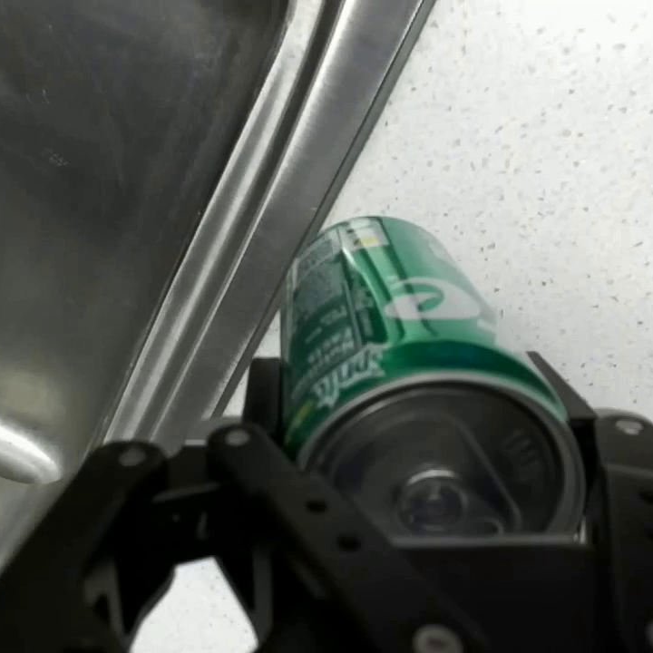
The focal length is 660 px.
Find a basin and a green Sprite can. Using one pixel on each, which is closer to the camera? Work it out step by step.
Basin: at (14, 184), depth ≈ 43.1 cm
Green Sprite can: at (425, 420), depth ≈ 12.9 cm
Depths: 12.9 < 43.1
Closer to the camera: green Sprite can
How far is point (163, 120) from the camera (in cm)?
40.8
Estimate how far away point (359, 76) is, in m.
0.273
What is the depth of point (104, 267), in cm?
44.6
